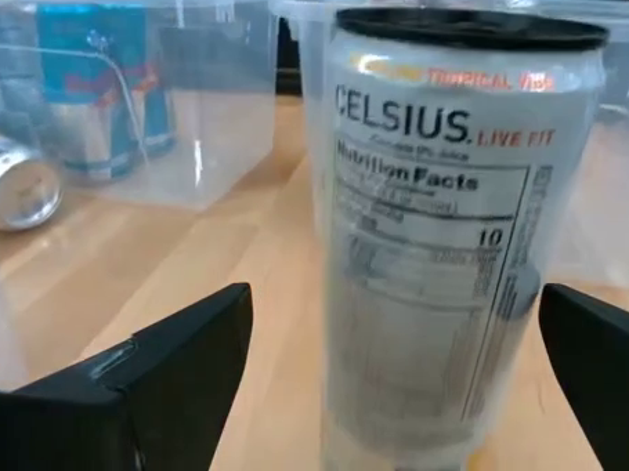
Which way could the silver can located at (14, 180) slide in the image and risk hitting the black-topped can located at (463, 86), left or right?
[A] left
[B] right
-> B
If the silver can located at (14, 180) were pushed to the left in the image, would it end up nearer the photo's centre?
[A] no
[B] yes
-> A
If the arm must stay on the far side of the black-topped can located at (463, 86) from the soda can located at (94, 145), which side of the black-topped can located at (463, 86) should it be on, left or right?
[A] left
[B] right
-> B
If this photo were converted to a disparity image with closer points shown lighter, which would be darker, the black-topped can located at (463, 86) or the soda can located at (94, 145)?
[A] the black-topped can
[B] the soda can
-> B
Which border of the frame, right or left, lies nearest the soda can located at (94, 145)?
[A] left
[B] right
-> A
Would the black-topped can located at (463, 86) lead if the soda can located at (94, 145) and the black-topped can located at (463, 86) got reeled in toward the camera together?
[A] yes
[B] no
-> A
